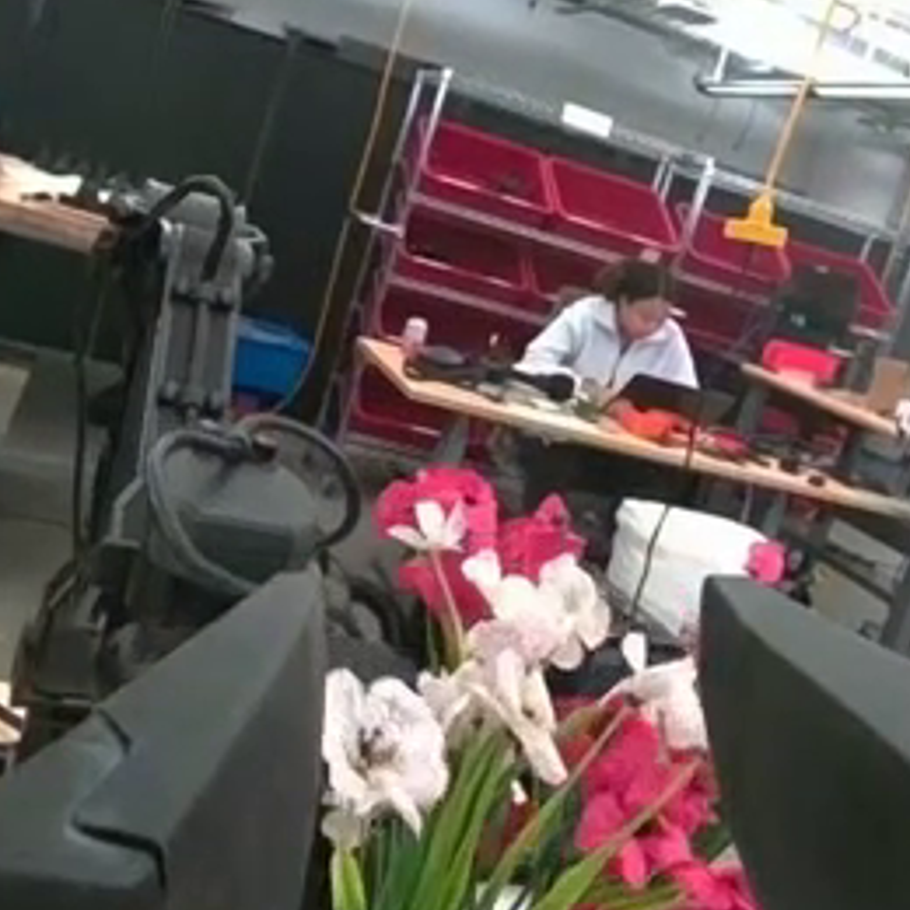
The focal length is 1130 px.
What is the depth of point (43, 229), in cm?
260.2
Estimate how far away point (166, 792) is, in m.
0.063
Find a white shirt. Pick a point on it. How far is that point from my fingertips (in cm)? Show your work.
Where the fingertips would meet: at (514, 611), depth ≈ 10.9 cm
White shirt: at (582, 344), depth ≈ 365.3 cm
Ahead = object depth - fingertip depth = 365.3 - 10.9 = 354.4 cm
Right of the fingertips ≈ 56.5 cm
Down from the fingertips ≈ -25.7 cm
Straight-line distance = √(ahead² + right² + down²) = √(354.4² + 56.5² + (-25.7)²) = 359.8 cm
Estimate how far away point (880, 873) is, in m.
0.072
